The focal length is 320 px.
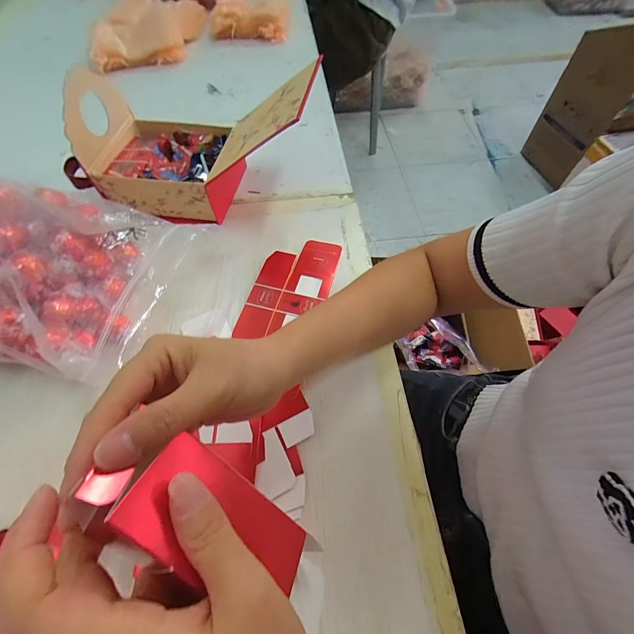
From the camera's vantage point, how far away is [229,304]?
1.114ft

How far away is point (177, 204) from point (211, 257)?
8.2 cm

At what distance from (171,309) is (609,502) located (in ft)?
1.211

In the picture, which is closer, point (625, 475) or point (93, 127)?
point (625, 475)

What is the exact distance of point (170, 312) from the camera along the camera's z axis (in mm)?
332

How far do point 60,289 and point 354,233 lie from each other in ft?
1.003

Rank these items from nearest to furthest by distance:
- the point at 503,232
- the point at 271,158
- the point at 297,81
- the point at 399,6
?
the point at 503,232 → the point at 297,81 → the point at 271,158 → the point at 399,6

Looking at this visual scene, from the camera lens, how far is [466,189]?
4.884ft

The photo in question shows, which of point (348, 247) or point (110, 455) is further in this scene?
point (348, 247)

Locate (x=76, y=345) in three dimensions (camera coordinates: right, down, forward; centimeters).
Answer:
(-21.9, 2.6, 29.1)

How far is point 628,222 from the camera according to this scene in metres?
0.175

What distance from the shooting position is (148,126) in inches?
16.48

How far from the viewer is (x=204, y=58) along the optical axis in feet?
1.971

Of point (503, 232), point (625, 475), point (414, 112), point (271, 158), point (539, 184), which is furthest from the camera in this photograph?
point (414, 112)

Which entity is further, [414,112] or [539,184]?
[414,112]

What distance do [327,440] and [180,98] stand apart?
0.624 m

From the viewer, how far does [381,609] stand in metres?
0.223

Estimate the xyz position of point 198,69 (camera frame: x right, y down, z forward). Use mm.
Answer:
(-216, -449, 580)

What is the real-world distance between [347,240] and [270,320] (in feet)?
0.452

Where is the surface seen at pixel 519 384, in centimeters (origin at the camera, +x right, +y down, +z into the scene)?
(21.4, 7.1, 33.8)

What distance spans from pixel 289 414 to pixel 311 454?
1.50 inches

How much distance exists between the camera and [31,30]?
2.017 feet

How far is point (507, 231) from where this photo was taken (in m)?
0.244
